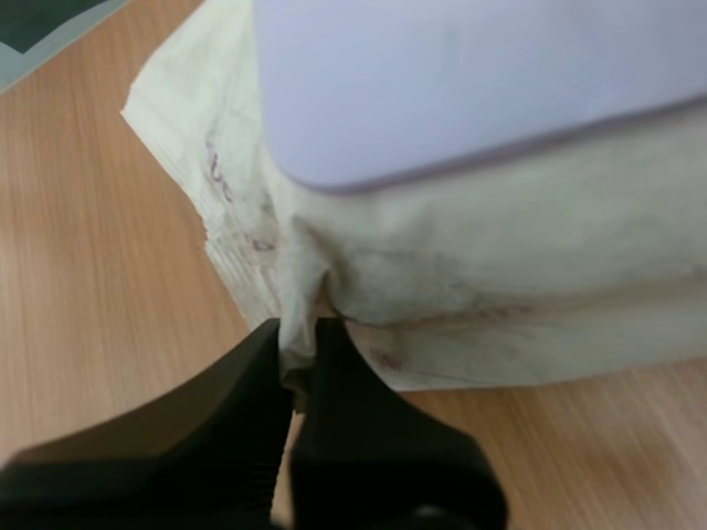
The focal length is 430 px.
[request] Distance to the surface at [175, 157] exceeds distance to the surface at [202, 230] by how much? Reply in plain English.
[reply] The surface at [175, 157] sits 26 mm further back.
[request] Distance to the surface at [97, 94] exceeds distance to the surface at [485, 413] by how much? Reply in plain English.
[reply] The surface at [97, 94] sits 92 mm further back.
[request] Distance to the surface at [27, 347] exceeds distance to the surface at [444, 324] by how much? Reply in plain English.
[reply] The surface at [27, 347] sits 42 mm further back.
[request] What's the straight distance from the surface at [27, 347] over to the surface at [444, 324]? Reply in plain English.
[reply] About 184 mm, straight-line.
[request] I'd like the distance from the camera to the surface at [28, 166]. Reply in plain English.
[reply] Estimated at 224 mm.
